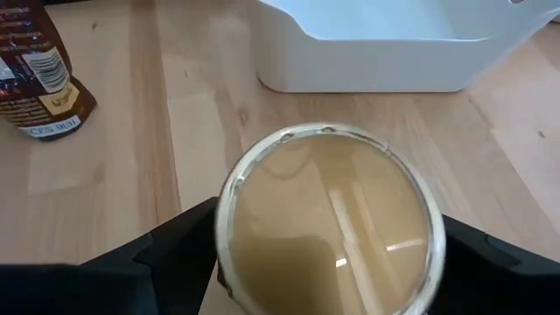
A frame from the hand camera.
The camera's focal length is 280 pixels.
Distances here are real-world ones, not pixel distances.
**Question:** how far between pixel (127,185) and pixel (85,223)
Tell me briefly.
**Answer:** 1.3 in

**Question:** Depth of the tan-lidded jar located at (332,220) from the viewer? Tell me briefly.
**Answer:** Looks like 3.0 in.

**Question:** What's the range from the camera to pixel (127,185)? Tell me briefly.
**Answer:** 7.3 in from the camera.

